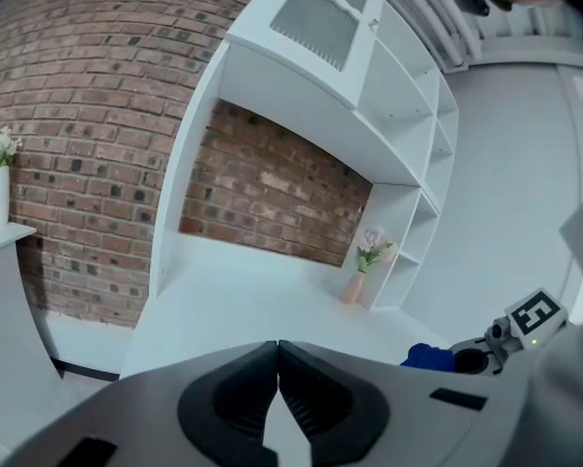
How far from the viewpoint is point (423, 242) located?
2.399 ft

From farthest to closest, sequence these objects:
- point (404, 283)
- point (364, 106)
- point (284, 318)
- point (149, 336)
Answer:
point (404, 283), point (364, 106), point (284, 318), point (149, 336)

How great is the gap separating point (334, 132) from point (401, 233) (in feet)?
1.38

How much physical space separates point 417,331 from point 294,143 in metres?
0.88

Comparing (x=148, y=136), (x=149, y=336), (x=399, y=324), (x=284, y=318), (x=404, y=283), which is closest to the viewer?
(x=149, y=336)

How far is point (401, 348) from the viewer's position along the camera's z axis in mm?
391

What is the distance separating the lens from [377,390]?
4.4cm

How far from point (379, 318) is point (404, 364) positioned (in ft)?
1.44

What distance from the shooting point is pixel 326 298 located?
587 millimetres

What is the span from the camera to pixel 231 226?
601 millimetres

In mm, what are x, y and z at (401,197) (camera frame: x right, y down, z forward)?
(430, -149, 620)

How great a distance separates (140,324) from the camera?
0.621ft

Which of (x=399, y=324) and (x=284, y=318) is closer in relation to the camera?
(x=284, y=318)

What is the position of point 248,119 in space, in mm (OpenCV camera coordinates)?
(-141, -397, 536)

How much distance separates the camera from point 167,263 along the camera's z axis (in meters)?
0.36

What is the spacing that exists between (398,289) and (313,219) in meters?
0.55

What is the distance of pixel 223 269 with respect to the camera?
510 millimetres

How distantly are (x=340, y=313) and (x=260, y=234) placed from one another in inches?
15.89

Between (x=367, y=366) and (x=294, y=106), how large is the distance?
522mm

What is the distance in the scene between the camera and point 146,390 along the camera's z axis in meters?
0.04

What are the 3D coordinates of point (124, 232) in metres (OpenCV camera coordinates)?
(-0.553, -0.020, 0.427)

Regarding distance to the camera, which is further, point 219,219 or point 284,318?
point 219,219

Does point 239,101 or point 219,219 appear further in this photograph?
point 219,219
